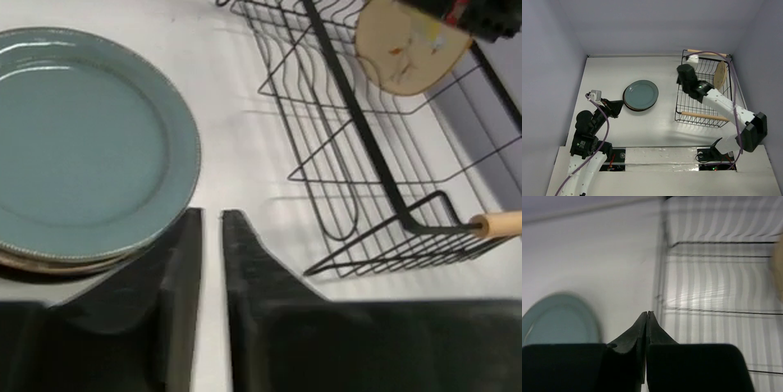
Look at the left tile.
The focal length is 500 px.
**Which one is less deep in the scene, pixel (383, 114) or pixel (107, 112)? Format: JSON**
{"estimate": "pixel (107, 112)"}

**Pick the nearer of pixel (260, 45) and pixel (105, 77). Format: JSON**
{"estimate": "pixel (105, 77)"}

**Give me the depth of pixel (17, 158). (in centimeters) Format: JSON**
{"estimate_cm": 37.9}

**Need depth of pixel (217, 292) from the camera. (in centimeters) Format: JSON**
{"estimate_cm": 45.3}

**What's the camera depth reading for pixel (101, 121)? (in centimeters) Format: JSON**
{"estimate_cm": 42.9}

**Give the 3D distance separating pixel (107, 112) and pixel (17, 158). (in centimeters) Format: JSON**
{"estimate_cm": 9.0}

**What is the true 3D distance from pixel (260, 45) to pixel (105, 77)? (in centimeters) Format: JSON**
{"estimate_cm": 28.3}

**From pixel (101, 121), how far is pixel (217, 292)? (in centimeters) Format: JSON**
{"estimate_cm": 18.4}

